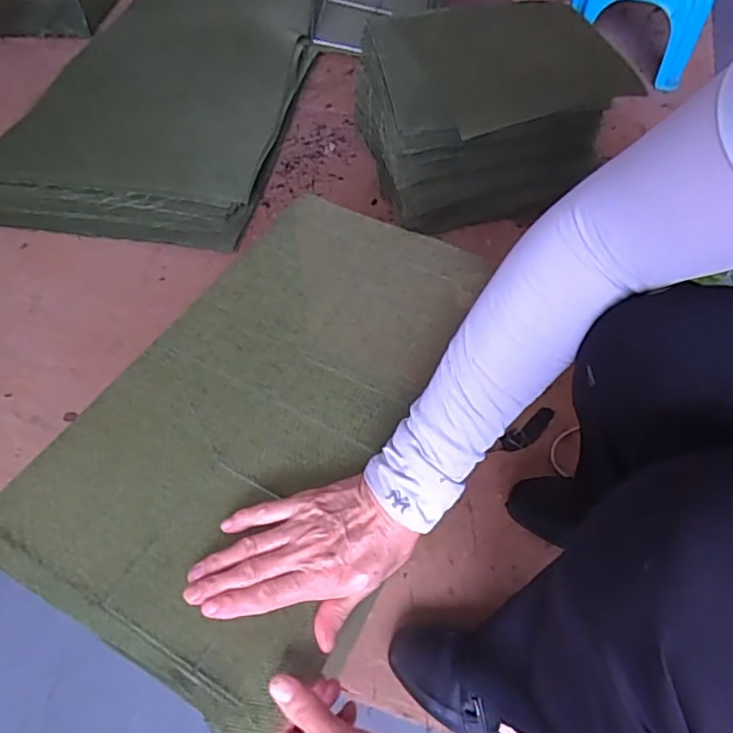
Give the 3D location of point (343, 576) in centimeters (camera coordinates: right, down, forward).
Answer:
(-1.6, 14.3, 39.5)

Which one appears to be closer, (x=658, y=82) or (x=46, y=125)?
(x=46, y=125)

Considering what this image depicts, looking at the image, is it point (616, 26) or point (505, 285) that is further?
point (616, 26)

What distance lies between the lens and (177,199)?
1.00m

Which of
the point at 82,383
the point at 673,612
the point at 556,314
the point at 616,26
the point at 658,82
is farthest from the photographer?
the point at 616,26

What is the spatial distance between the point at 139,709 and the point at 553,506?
0.51m

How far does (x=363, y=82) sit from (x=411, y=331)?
0.68 metres

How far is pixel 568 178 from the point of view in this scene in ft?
3.36

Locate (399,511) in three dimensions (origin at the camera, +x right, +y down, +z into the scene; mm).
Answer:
(23, 101, 406)

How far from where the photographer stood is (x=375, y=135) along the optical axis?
104.4cm

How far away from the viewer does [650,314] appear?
345 millimetres

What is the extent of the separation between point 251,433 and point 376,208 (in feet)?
2.28

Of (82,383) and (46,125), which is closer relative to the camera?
(82,383)

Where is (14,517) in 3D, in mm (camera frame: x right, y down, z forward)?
(-265, 113, 438)

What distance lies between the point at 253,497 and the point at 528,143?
0.75 m

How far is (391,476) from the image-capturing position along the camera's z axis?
411 mm

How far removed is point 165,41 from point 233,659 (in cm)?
130.6

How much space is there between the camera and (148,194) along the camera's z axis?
39.30 inches

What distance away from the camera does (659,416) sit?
0.30 meters

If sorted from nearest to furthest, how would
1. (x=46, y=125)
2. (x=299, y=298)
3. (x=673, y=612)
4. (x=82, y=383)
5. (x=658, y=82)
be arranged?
(x=673, y=612)
(x=299, y=298)
(x=82, y=383)
(x=46, y=125)
(x=658, y=82)

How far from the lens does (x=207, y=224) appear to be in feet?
3.24

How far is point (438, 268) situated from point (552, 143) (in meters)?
0.49

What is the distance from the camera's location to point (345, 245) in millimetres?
619
